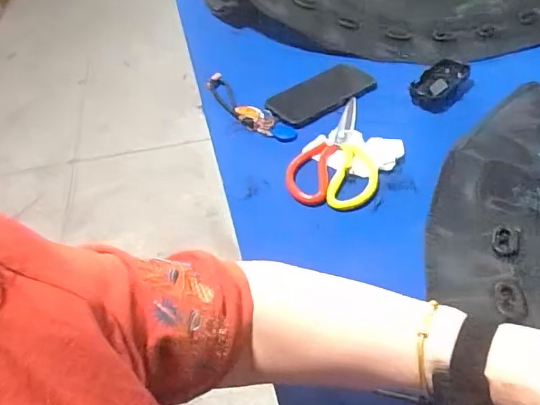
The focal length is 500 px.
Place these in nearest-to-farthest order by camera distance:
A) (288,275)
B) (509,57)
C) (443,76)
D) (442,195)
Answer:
(288,275) < (442,195) < (443,76) < (509,57)

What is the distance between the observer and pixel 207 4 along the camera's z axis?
97.5cm

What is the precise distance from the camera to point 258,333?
14.85 inches

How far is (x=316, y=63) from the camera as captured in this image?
2.833 feet

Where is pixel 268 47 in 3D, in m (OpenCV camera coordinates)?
(-0.002, -0.275, 0.891)

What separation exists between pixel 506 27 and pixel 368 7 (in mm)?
244

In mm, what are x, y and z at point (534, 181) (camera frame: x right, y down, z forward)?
(313, -25, 580)

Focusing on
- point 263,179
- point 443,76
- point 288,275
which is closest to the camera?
point 288,275

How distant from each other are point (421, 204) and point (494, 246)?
9.2 cm

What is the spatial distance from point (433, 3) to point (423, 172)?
0.461 m

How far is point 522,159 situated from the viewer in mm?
598

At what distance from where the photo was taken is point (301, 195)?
0.592 metres

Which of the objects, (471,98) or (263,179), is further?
(471,98)

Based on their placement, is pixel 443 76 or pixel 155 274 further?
pixel 443 76

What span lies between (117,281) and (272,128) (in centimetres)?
42.6

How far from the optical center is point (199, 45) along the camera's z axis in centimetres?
100.7

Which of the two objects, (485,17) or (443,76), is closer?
(443,76)

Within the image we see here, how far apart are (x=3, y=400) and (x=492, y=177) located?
53.7 cm

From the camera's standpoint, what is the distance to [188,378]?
32.7 cm

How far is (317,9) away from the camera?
88.8 cm

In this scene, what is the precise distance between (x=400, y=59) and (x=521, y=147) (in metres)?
0.291

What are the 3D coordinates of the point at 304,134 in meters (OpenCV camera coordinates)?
(0.048, -0.095, 0.696)

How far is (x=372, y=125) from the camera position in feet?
2.262
